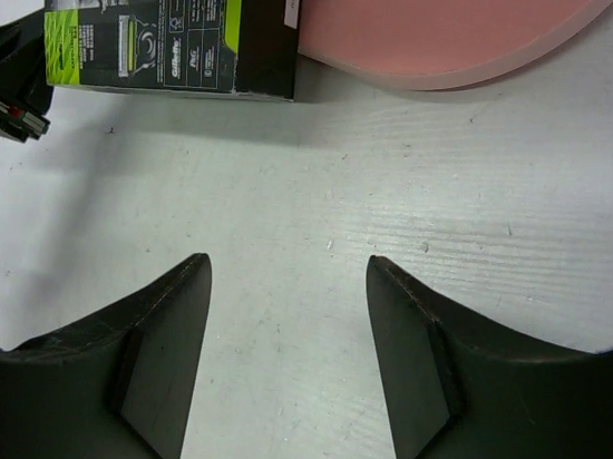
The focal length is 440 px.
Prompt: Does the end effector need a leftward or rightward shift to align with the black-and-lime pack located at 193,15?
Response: For the black-and-lime pack located at 193,15, it's left.

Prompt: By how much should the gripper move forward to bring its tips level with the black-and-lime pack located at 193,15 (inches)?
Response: Looks like 5.4 in.

